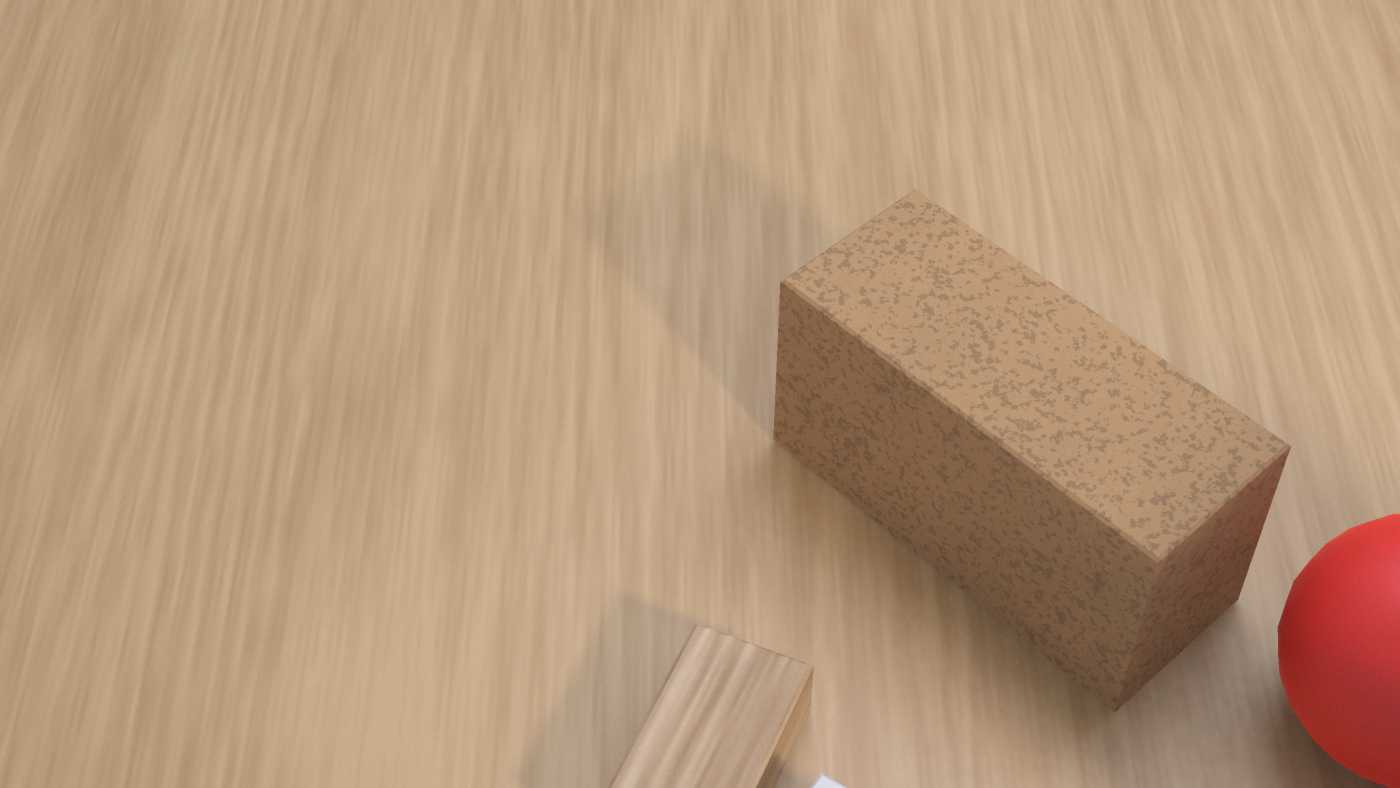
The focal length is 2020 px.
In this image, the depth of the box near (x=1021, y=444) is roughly 44.6 centimetres.
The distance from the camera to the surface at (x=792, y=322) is 48.6 centimetres.
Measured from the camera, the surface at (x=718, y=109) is 61.0 centimetres away.
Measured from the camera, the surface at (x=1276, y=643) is 48.3 centimetres away.
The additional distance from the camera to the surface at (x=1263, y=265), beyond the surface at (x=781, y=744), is 12.0 centimetres.
